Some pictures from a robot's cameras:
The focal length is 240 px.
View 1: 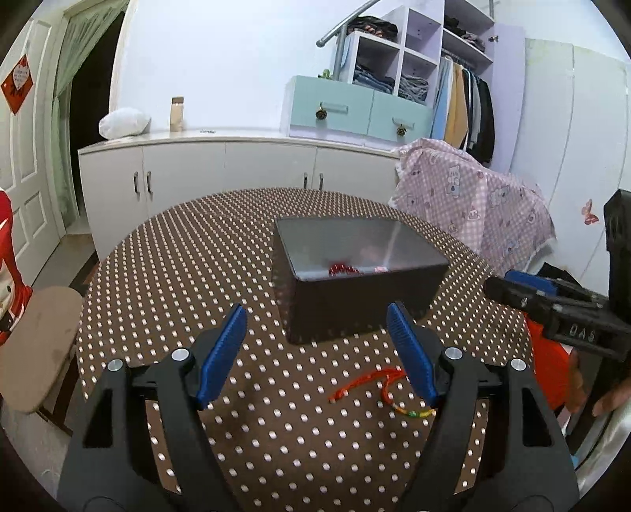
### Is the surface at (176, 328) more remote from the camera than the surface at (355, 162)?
no

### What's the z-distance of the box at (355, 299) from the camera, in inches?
6.6 in

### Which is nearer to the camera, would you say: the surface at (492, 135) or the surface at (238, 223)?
the surface at (238, 223)

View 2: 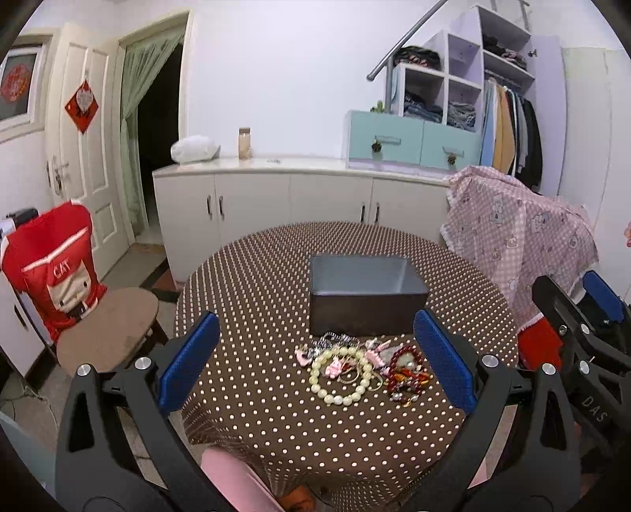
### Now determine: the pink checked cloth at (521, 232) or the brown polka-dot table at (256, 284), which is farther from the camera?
the pink checked cloth

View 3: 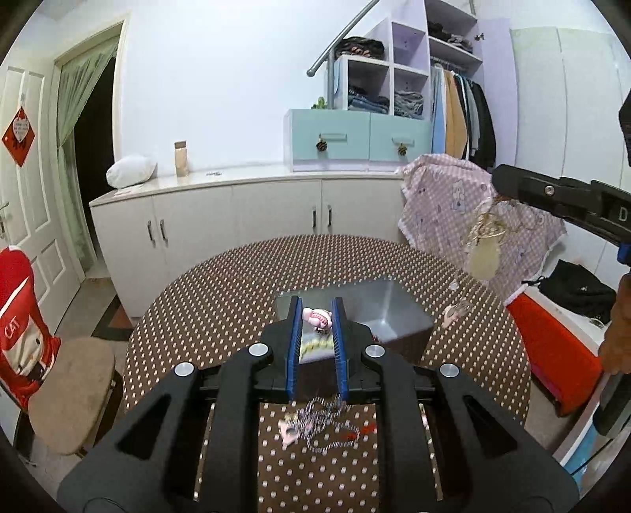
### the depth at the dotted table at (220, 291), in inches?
14.0 in

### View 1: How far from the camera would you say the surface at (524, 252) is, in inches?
33.4 in

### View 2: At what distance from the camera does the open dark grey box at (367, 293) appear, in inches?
10.1 in

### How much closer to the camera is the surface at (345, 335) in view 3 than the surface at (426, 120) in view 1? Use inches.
38.0 in

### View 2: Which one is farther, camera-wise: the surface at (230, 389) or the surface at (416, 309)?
the surface at (416, 309)

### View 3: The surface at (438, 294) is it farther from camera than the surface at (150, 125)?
no

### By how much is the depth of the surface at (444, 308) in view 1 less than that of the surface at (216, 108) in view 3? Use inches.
36.0 in

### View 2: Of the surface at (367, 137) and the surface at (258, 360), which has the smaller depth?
the surface at (258, 360)

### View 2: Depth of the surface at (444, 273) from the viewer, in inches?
16.6 in

